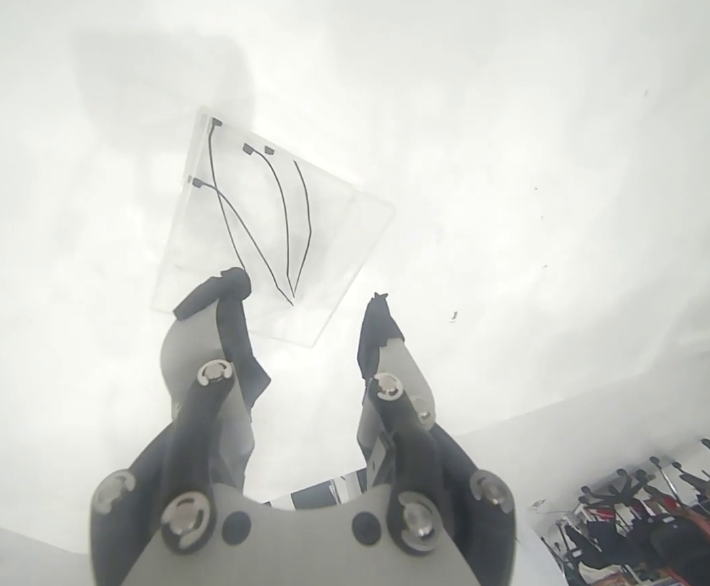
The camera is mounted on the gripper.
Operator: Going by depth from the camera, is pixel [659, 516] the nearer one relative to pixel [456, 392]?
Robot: No
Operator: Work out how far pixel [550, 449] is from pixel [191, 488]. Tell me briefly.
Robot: Just about 310.7 cm.
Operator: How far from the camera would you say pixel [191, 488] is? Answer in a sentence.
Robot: I'd say 5.6 cm.
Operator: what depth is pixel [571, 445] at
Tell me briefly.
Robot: Roughly 257.1 cm from the viewpoint.
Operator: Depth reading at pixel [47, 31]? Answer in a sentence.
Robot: I'd estimate 10.8 cm.
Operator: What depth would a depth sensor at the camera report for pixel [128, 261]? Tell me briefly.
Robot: Around 15.8 cm.
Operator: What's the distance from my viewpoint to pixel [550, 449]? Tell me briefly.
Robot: 251.6 cm from the camera.
